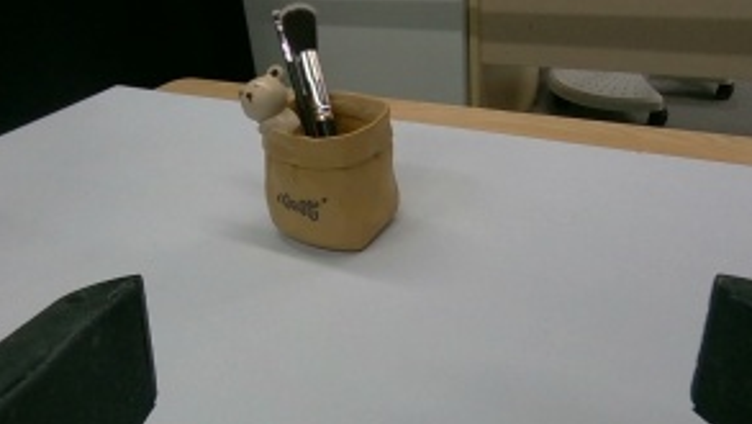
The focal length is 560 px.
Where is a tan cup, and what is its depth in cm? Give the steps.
Location: (332, 188)
Edges: (267, 181), (391, 166)
Apparent span = sqrt((391 - 267)**2 + (181 - 166)**2) = 125 px
True span ~ 7.6 cm
Distance from the camera = focal length * true span / apparent span = 560 * 7.6 / 125 = 34.0 cm
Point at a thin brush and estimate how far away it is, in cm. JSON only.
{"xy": [299, 14], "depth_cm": 34.3}
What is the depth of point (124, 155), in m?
0.509
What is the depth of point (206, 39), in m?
1.555
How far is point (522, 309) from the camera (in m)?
0.284
